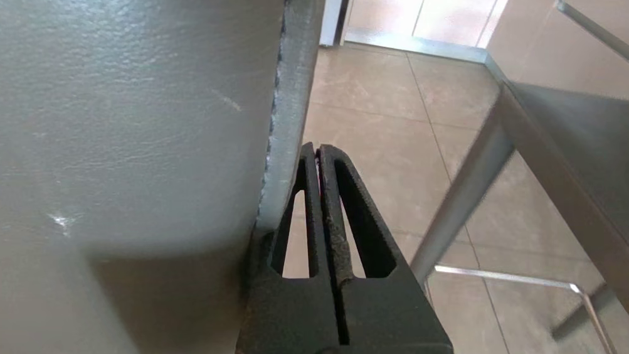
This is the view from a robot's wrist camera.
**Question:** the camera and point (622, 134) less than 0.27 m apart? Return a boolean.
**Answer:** false

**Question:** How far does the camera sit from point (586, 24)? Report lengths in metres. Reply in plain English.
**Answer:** Along the camera's viewing axis, point (586, 24) is 1.388 m out.

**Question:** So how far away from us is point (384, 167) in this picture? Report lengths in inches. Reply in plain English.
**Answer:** Point (384, 167) has a depth from the camera of 52.4 in.

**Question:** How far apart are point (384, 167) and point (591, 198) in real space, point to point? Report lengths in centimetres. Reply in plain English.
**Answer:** distance from point (384, 167) to point (591, 198) is roughly 93.9 cm

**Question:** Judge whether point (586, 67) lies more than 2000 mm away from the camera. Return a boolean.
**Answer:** false

